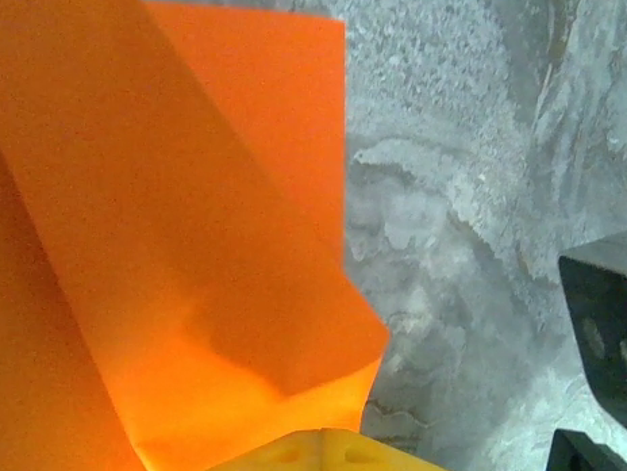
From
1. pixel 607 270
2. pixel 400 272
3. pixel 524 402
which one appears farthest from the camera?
pixel 524 402

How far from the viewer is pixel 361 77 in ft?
0.38

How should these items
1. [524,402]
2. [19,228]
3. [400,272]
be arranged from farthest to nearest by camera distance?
[524,402]
[400,272]
[19,228]

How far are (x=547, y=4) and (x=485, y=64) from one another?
38 mm

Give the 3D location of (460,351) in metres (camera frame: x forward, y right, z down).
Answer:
(0.159, 0.044, 0.035)

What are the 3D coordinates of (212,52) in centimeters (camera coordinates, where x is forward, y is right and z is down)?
(9.0, -1.7, -3.1)

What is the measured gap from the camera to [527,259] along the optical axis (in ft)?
0.59

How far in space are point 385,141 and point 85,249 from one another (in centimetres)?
7.2

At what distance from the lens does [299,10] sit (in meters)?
0.10

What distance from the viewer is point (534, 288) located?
18.5 centimetres

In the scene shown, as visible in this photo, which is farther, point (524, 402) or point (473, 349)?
point (524, 402)

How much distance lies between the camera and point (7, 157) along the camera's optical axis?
0.07 meters

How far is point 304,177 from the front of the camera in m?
0.11

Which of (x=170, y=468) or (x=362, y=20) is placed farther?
(x=362, y=20)

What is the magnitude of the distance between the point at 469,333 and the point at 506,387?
0.04m

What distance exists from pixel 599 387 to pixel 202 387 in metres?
0.10

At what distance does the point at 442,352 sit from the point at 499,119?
2.71 inches

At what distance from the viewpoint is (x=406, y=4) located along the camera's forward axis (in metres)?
0.12

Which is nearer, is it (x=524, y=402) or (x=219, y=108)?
(x=219, y=108)

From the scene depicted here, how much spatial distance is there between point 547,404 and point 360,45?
0.548ft

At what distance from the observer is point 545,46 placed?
0.541 feet

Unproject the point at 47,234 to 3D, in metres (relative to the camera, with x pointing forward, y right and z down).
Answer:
(0.075, -0.038, 0.000)

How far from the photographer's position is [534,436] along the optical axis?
0.21 meters
